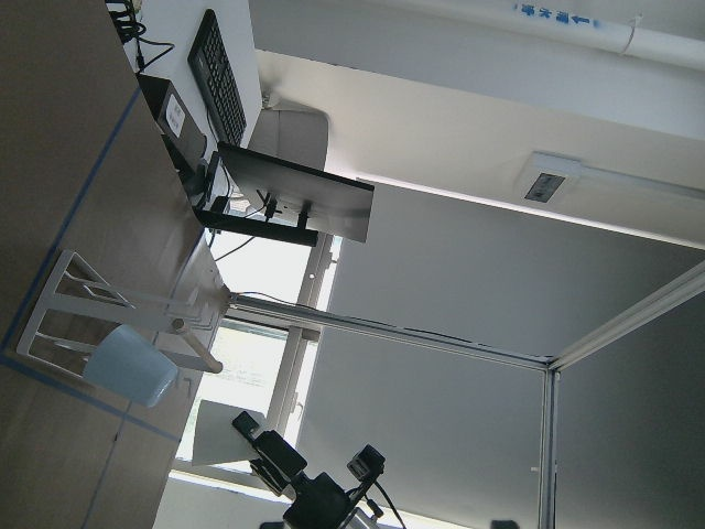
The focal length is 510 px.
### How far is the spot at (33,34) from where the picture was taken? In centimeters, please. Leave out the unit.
49.9

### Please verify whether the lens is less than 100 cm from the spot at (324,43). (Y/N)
N.

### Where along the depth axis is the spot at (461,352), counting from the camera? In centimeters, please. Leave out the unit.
140.8

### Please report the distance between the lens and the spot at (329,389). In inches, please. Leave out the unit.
98.9

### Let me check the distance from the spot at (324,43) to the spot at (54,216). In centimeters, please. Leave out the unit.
193.1

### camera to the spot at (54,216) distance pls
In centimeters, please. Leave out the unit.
59.4

